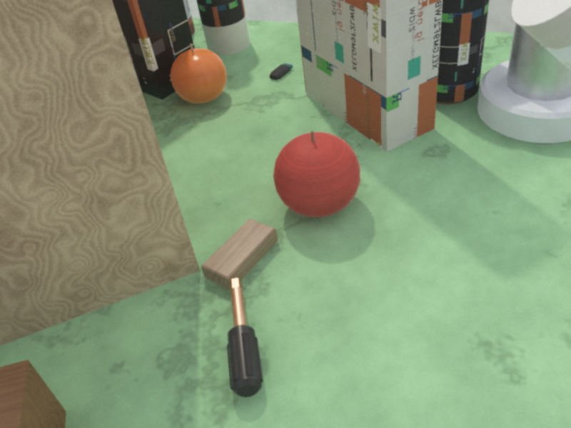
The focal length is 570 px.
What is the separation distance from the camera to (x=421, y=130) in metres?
0.576

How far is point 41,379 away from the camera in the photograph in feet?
1.192

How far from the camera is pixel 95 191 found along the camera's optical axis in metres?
0.394

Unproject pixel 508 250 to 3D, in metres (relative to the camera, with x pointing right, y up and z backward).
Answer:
(0.177, -0.029, -0.452)

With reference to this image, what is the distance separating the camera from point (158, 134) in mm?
643

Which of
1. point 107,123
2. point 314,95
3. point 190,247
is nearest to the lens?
point 107,123

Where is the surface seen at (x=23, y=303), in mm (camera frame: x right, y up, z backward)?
(-196, -67, -428)

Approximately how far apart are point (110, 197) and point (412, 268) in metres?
0.235

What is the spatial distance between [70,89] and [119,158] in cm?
5.8

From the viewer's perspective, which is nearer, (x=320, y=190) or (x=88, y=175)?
(x=88, y=175)

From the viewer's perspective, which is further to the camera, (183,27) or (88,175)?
(183,27)

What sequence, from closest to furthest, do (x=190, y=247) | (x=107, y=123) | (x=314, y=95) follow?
(x=107, y=123)
(x=190, y=247)
(x=314, y=95)

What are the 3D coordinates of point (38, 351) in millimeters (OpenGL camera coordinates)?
(-188, -105, -434)

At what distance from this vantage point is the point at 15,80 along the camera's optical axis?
331mm

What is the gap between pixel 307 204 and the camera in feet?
1.549

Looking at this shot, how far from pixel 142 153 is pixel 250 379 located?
16.8cm

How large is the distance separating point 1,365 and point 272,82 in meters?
0.435

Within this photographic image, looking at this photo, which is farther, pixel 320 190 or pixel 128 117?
pixel 320 190

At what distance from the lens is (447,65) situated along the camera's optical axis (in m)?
0.581

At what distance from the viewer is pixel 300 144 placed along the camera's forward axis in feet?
1.561

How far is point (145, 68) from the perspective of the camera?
0.683m

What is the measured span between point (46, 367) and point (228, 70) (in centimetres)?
44.8

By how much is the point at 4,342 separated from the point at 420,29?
16.94 inches
